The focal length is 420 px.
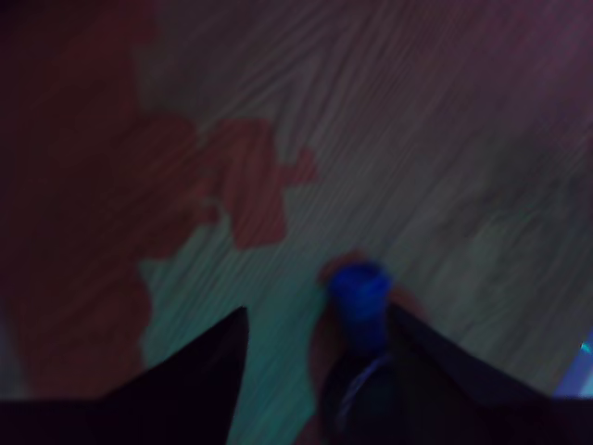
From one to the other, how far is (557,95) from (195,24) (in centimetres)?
25.4

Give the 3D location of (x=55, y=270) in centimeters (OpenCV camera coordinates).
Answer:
(-12.2, 2.2, 21.0)

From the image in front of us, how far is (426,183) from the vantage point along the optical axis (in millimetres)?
272

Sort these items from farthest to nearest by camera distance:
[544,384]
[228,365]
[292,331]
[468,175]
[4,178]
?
[544,384] → [468,175] → [292,331] → [4,178] → [228,365]

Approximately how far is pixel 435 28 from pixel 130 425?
0.29 m

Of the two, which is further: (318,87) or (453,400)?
(318,87)

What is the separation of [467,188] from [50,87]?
25.1 cm

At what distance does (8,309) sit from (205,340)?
0.510 feet

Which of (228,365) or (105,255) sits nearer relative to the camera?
(228,365)

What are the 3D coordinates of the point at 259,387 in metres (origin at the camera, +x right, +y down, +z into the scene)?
(-0.023, 0.093, 0.242)

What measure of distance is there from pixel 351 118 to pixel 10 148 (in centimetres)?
18.2

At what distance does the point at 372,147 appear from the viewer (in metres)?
0.26

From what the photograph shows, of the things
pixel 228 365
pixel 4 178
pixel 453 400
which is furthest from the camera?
pixel 4 178

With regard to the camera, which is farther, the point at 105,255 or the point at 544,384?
the point at 544,384

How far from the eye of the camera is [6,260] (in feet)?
0.67

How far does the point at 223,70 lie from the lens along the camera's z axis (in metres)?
0.23

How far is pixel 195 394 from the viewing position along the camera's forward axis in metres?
0.09

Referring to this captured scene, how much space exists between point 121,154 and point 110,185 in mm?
17

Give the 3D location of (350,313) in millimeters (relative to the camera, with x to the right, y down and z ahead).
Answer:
(28, 49, 231)

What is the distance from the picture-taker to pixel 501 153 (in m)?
0.29

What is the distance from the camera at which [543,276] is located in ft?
0.99

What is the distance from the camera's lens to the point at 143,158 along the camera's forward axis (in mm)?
221

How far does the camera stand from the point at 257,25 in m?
0.24
